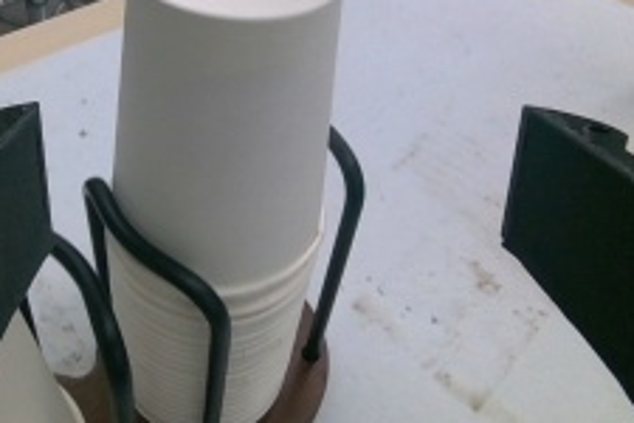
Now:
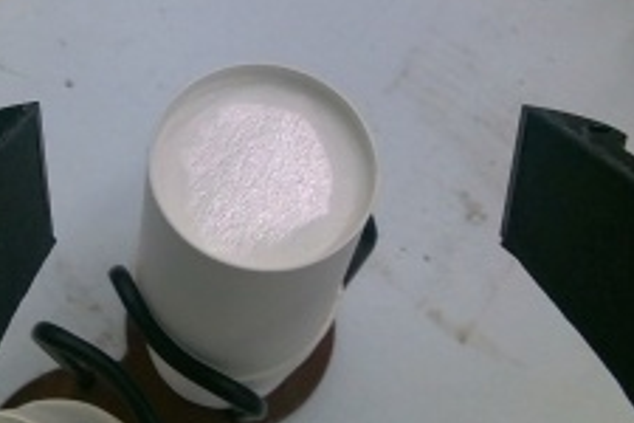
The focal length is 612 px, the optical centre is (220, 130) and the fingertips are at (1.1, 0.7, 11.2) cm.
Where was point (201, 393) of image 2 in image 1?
[171, 417]
